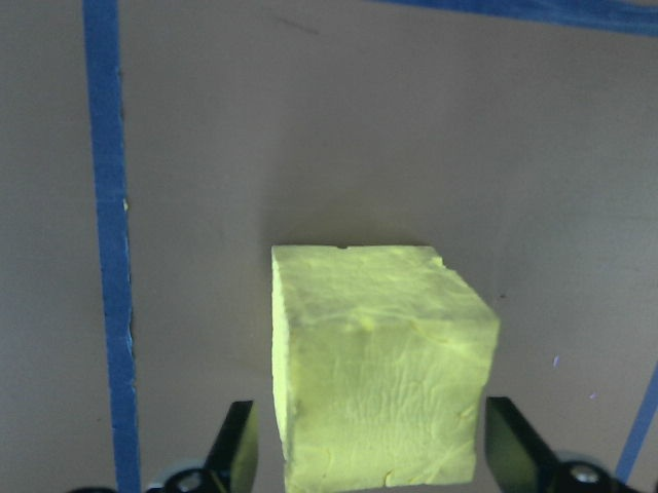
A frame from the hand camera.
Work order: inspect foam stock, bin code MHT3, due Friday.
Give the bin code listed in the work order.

MHT3

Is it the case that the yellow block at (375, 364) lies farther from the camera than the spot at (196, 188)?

nope

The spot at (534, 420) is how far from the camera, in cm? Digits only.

22.7

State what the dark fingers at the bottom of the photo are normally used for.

They are used to grasp and hold objects.

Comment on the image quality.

Slightly soft and grainy, with dim lighting.

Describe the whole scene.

A pale yellow block with a slightly chipped, uneven surface sits on a plain grey-brown surface. Strips of blue tape run along parts of the surface, and two dark gripper fingers reach in from the bottom edge on either side of the block.

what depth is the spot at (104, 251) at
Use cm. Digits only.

17.0

